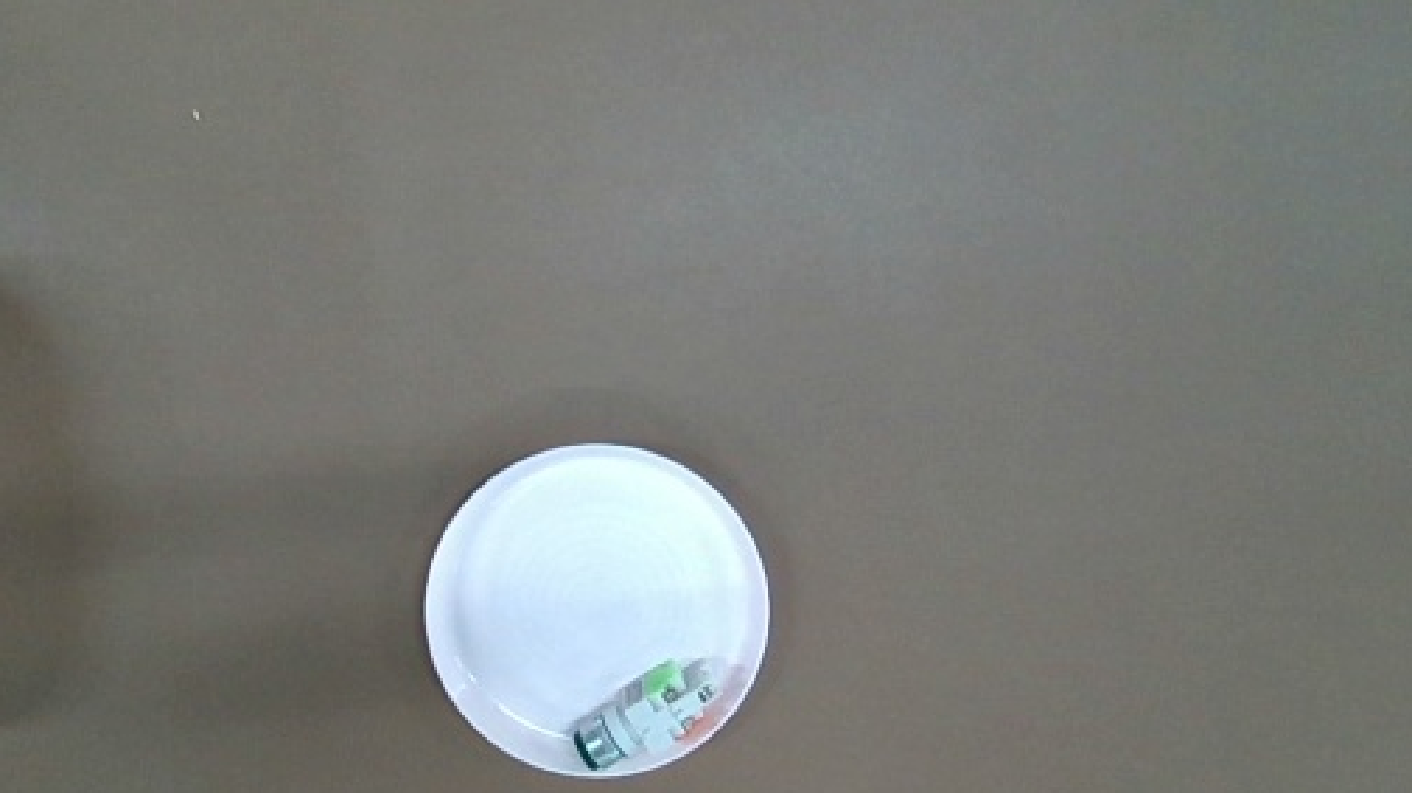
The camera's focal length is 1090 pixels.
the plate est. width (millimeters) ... 185
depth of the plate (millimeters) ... 593
